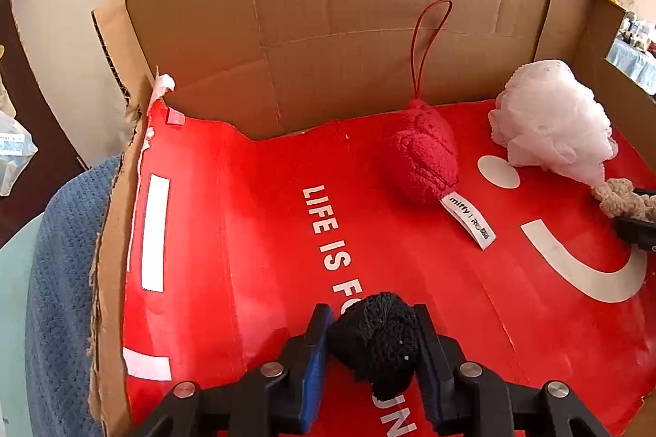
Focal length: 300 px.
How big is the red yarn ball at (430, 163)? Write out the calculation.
Real span ≈ 4.1 cm
Edge pixels: (398, 131), (454, 187)
Apparent span = √((454 - 398)² + (187 - 131)²) = 79 px
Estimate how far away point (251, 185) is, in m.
0.16
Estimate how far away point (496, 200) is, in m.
0.16
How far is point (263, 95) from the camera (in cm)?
16.0
